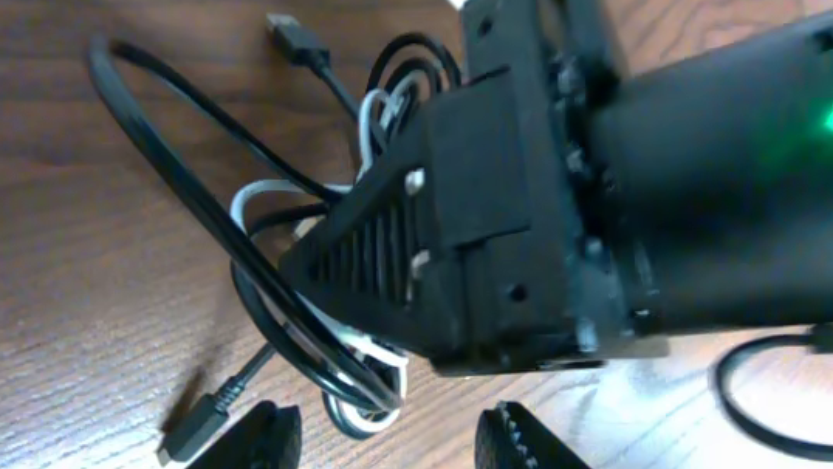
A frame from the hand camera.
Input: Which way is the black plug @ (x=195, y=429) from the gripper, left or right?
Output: From what I can see, left.
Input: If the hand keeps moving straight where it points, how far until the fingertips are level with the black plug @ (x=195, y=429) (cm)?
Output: Close to 5.4 centimeters.
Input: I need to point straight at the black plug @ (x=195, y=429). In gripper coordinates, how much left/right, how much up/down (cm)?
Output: Move 6.5 centimeters to the left and 5.5 centimeters down.
